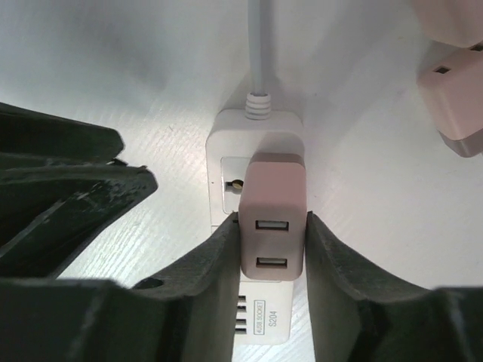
A box must be placed so both the white power strip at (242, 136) and the pink adapter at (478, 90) are to its left in the image. Which one should it sit just beside, the white power strip or the pink adapter? -> the pink adapter
To back off from the pink adapter, should the gripper head left or right in the camera's view? -> left
